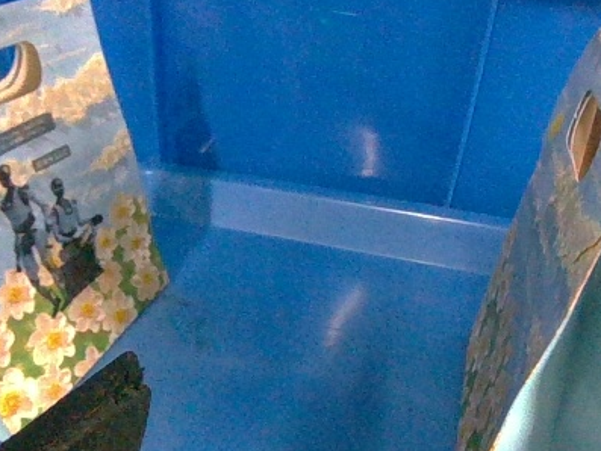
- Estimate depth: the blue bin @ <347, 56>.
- 33.6 cm.
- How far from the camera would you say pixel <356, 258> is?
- 36.9 cm.
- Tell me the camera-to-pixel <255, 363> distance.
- 29.6 cm.
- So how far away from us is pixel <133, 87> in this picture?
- 38.1 cm.
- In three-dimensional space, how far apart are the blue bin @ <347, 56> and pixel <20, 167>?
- 17.8 cm.
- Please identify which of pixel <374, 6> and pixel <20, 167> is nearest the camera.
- Pixel <20, 167>.
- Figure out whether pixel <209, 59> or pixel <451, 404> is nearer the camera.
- Pixel <451, 404>.
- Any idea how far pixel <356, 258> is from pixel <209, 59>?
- 14.6 cm.
